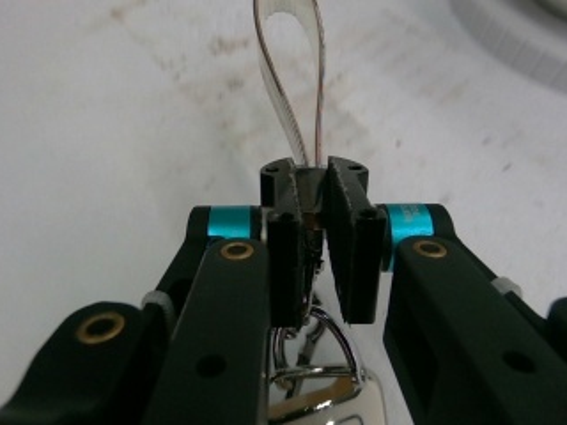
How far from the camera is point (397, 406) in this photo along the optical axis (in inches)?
4.32

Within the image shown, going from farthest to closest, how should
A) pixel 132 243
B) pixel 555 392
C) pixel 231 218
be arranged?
pixel 132 243 → pixel 231 218 → pixel 555 392

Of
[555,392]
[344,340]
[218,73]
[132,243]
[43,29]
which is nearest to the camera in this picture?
[555,392]

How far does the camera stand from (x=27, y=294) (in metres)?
0.134

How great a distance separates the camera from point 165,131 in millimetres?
171

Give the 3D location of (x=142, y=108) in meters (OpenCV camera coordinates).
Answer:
(-0.066, -0.049, 0.179)

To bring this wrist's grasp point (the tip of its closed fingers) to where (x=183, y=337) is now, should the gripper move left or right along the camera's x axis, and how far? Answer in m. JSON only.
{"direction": "left", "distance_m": 0.022}

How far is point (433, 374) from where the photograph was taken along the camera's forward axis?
6.6 centimetres

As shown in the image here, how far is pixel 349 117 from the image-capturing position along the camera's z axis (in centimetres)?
17.2

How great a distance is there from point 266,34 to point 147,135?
3.42 inches

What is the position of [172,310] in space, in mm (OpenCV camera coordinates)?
(-20, 18, 71)

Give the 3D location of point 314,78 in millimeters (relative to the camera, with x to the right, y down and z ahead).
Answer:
(15, -65, 186)

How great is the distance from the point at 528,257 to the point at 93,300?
0.154 m

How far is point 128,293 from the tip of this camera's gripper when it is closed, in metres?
0.069

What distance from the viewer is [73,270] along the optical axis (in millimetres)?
139

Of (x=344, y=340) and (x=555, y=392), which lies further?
(x=344, y=340)

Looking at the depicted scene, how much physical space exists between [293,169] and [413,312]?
0.196ft

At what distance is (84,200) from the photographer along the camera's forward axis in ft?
0.505

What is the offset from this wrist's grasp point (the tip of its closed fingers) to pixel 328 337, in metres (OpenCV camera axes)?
(0.006, 0.031, 0.004)

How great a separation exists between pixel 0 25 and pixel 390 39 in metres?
0.219

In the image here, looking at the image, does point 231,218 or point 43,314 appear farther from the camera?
point 43,314

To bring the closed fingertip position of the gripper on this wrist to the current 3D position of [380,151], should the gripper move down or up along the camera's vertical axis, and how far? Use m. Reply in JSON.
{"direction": "up", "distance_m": 0.032}

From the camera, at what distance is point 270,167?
4.51 inches

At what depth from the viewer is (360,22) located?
20.8cm

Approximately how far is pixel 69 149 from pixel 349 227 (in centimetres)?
13.9

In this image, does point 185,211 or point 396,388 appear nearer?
point 396,388

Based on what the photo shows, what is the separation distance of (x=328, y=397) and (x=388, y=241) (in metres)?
0.049
